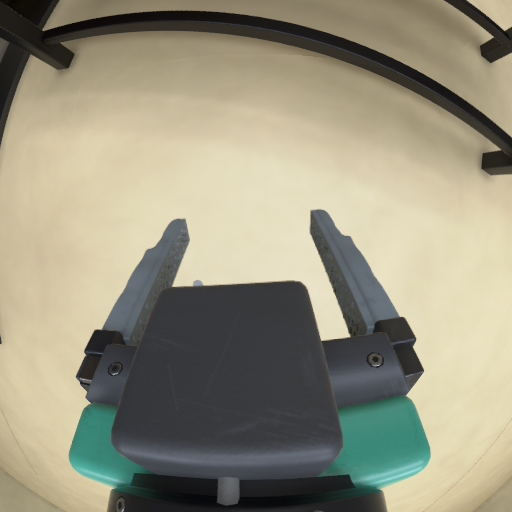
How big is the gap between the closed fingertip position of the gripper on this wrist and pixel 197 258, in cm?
60.4

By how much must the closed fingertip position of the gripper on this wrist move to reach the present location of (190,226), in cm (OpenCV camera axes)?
(-18.5, -6.5, 56.2)

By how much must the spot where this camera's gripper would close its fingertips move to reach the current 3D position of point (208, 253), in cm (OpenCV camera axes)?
(-13.4, 1.3, 57.7)

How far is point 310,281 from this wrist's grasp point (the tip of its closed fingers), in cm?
62.2

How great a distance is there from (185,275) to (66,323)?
575 mm

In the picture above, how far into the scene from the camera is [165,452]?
2.4 cm

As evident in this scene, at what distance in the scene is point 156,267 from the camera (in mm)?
116

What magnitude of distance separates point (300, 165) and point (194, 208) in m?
0.327

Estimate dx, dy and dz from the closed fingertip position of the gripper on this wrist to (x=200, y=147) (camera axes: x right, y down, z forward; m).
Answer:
(-0.155, -0.291, 0.517)

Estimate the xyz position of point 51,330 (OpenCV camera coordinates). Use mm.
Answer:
(-857, 312, 810)

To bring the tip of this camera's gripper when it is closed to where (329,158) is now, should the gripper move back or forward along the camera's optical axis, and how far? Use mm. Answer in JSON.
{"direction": "forward", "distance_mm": 521}

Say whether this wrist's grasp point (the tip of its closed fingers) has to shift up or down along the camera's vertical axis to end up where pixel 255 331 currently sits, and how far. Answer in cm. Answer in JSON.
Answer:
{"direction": "down", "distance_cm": 3.3}

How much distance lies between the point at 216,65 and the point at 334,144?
43.6 centimetres

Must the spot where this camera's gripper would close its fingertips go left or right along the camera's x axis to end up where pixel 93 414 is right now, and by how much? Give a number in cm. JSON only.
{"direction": "left", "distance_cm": 3.3}

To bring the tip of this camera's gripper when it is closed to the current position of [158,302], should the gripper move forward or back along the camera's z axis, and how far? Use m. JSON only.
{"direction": "back", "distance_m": 0.120}

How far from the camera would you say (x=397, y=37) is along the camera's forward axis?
588mm

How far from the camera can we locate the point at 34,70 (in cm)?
59.5

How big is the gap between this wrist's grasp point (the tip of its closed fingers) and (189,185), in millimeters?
598

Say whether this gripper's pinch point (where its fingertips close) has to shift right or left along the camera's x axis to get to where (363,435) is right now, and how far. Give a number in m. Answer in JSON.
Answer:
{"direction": "right", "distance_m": 0.026}

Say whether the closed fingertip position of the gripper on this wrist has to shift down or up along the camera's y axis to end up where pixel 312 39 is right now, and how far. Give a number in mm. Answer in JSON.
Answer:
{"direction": "up", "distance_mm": 484}
